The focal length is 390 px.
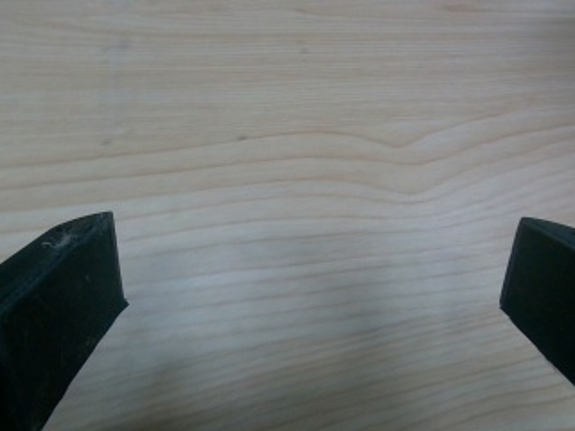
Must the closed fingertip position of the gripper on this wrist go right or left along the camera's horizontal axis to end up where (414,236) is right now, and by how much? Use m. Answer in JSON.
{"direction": "right", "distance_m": 0.040}

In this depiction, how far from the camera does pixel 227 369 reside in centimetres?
11.3

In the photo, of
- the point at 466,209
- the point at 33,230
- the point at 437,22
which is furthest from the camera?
the point at 437,22

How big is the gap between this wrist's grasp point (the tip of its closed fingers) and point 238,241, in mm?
33

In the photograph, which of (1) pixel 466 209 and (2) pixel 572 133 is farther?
(2) pixel 572 133

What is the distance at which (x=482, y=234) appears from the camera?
14.8 cm

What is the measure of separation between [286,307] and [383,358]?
33mm

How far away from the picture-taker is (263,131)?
16.7cm

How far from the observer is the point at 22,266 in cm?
6.5

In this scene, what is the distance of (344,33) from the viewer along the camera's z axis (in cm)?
21.5

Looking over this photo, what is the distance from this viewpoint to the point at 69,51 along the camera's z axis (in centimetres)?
18.6

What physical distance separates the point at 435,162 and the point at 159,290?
0.397 ft

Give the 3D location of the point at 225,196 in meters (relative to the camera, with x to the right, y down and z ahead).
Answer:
(-0.023, -0.007, 0.146)

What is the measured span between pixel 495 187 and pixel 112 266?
14.6cm

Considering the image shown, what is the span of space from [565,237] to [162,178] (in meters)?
0.126

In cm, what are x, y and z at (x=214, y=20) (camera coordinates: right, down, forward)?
(-4.0, -10.7, 21.1)

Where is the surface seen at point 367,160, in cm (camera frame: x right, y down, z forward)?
(3.3, -2.3, 16.3)

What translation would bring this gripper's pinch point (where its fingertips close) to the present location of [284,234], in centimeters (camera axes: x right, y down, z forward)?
(-0.7, -0.1, 2.6)

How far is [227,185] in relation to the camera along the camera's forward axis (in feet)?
0.489

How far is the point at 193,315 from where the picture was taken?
0.396 ft

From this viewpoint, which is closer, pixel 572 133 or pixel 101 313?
pixel 101 313

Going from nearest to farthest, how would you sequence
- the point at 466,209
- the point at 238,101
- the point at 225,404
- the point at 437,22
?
the point at 225,404
the point at 466,209
the point at 238,101
the point at 437,22

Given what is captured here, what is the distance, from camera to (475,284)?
0.136m

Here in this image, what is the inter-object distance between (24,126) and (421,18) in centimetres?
21.6

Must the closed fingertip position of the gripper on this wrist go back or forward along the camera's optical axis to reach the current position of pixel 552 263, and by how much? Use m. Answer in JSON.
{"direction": "back", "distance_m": 0.034}

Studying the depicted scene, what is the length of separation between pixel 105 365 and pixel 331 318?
6.9cm

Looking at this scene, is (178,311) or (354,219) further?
(354,219)
